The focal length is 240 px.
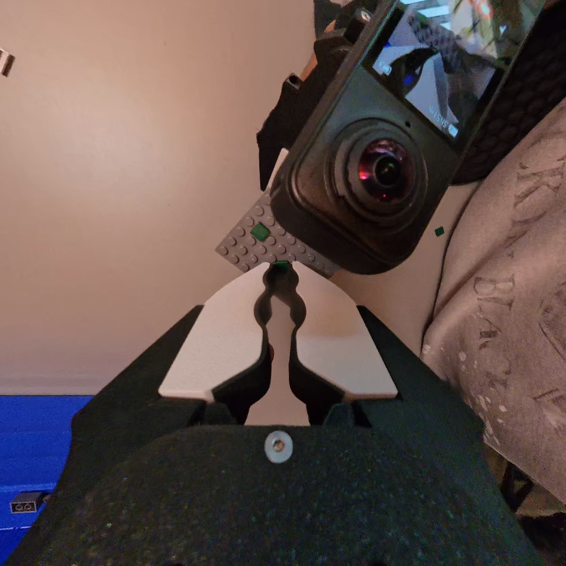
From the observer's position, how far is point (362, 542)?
0.038 meters

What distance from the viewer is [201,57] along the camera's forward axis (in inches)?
7.55

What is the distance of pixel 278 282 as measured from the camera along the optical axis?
0.150 meters

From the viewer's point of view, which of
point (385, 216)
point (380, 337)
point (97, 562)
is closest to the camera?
point (97, 562)

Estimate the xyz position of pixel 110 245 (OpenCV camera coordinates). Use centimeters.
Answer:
(-15.9, -3.5, 21.9)

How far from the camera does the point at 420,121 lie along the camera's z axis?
0.064 meters

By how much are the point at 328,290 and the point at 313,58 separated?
0.140 m

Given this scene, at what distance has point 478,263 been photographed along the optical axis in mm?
233

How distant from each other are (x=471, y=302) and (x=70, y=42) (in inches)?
15.55

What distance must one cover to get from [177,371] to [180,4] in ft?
0.876

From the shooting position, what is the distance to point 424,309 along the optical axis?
0.945 ft

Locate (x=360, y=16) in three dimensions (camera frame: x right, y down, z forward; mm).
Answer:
(29, -100, 89)

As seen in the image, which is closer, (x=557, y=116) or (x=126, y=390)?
(x=126, y=390)

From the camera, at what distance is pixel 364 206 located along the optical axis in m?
0.059

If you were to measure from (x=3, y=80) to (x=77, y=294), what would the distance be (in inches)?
6.71

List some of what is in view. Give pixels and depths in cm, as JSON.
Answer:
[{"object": "small green tile", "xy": [281, 266], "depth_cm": 14.3}]

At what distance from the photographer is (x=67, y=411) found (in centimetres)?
22.6

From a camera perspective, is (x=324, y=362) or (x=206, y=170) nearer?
(x=324, y=362)
